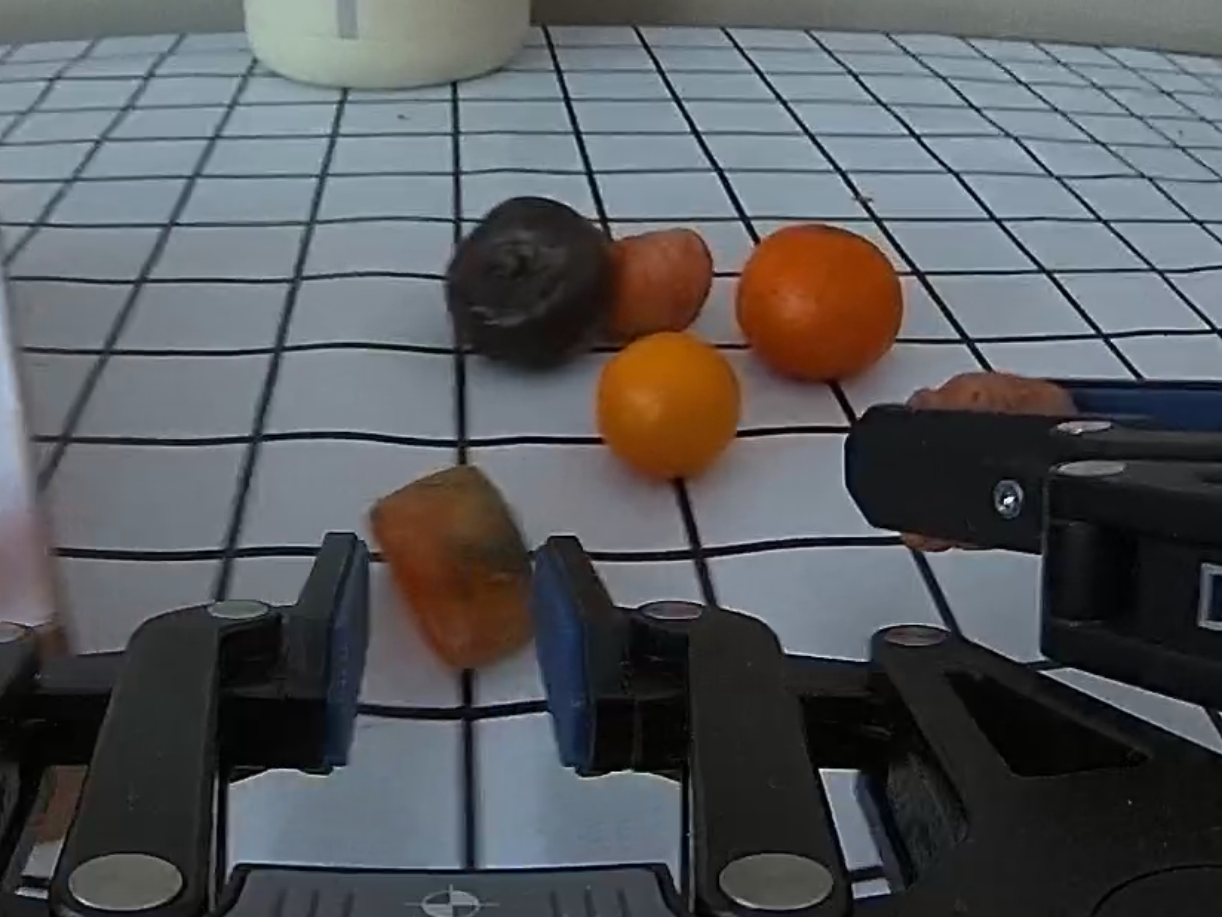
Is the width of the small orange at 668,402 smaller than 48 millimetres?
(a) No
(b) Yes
b

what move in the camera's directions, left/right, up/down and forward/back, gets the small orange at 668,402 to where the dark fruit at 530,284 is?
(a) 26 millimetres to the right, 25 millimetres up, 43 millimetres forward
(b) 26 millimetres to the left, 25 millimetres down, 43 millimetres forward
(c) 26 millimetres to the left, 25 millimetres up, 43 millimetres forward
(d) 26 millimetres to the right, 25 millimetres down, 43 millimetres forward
c

